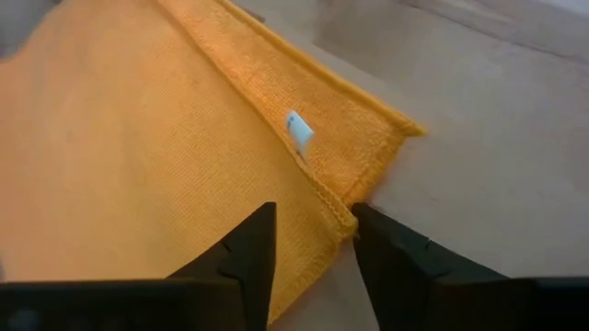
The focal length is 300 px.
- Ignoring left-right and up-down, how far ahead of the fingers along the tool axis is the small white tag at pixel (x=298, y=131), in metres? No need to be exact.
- roughly 0.03 metres
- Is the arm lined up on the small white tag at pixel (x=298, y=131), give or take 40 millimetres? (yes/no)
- yes
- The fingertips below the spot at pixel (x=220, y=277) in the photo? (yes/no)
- no
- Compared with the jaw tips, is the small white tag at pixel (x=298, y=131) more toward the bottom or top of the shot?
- top
